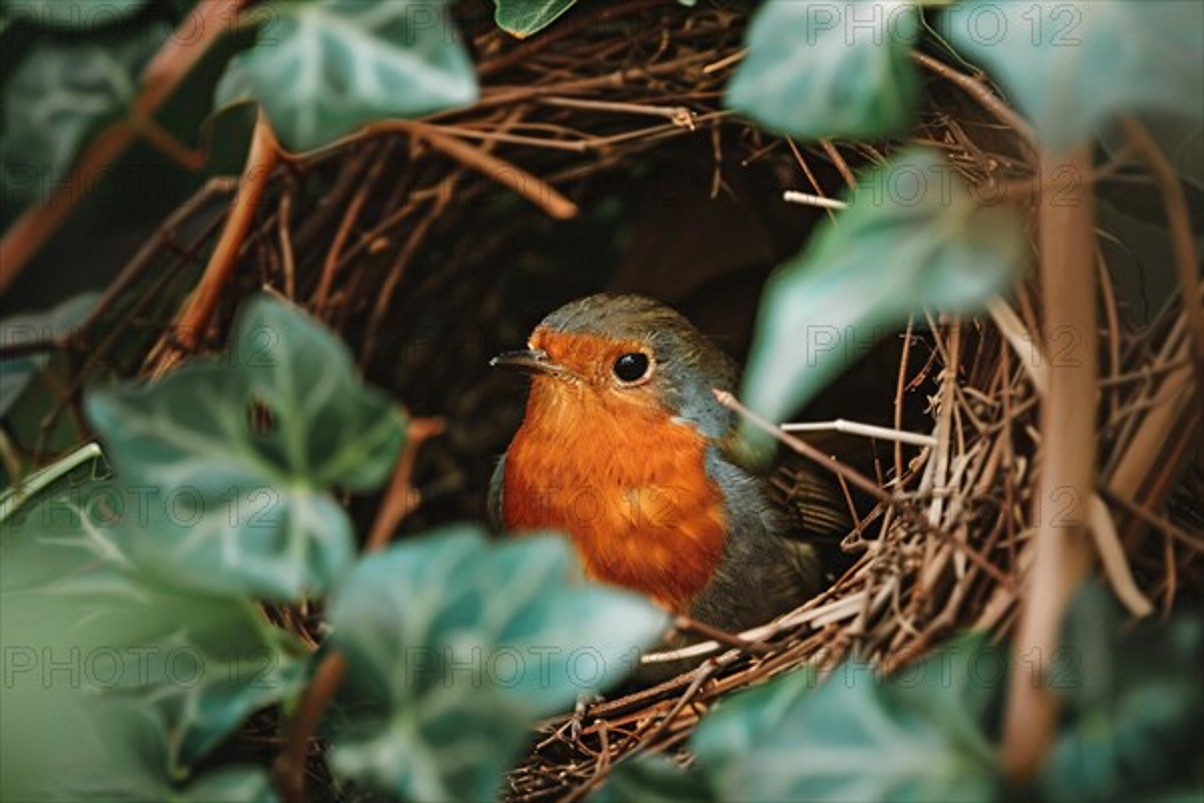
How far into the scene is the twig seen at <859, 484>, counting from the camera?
15.0 inches.
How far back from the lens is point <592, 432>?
19.8 inches or so.
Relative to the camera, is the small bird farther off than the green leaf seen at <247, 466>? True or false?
True.
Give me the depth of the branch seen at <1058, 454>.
I'd say 12.6 inches.
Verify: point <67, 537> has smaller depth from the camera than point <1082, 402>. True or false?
False.
